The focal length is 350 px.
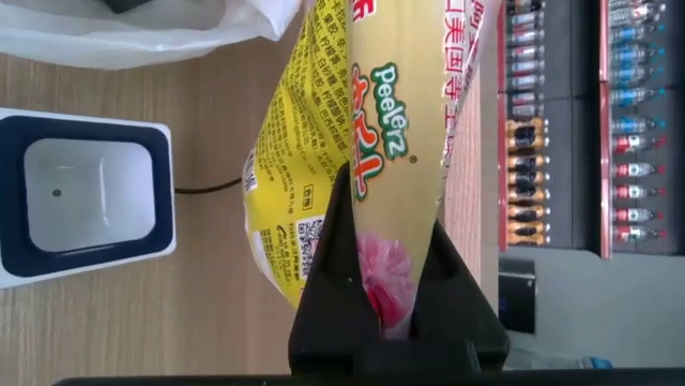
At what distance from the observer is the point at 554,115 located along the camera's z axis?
1.862m

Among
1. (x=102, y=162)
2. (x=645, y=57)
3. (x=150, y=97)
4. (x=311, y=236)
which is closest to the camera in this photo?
(x=311, y=236)

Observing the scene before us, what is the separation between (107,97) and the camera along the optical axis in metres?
0.271

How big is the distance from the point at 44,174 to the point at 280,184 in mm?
158

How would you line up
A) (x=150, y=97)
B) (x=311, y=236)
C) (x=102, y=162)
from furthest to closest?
(x=150, y=97)
(x=102, y=162)
(x=311, y=236)

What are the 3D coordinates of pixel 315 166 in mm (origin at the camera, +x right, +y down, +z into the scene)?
(-8, -8, 113)

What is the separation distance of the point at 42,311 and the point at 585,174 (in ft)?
6.988

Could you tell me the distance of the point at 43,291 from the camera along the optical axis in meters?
0.242

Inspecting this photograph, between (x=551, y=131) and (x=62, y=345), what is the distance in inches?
83.30

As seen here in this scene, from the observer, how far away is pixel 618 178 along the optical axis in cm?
170.6

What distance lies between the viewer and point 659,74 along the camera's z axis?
1617mm

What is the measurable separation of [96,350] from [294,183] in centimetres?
26.4

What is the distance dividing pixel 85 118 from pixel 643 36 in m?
2.264

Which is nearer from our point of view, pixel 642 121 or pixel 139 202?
pixel 139 202

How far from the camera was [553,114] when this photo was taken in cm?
186.5

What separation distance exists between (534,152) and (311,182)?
6.061 ft

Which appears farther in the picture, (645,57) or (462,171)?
(645,57)

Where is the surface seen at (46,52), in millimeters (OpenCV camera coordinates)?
(-164, -78, 195)

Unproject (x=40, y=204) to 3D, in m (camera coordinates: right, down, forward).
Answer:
(-0.165, 0.007, 0.192)

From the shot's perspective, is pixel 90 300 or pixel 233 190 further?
pixel 233 190

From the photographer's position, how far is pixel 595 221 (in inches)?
68.46

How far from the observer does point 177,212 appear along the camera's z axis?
1.074ft

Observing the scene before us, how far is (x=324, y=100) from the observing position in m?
0.099
